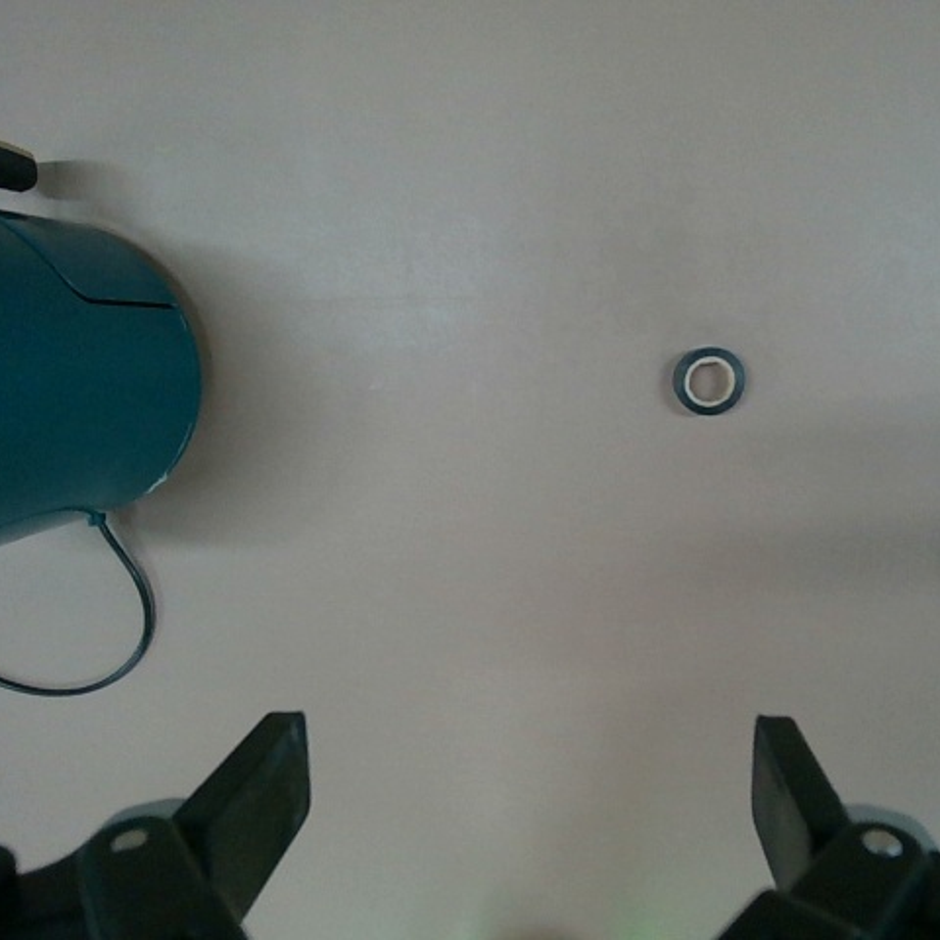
Compared with the fingertips, the large dark teal cylinder sits off to the side by 294 millimetres left.
Along the gripper's pointing direction, the large dark teal cylinder lies ahead of the fingertips by 298 millimetres.
To line the gripper up with the large dark teal cylinder in its own frame, it must move 98 millimetres up.
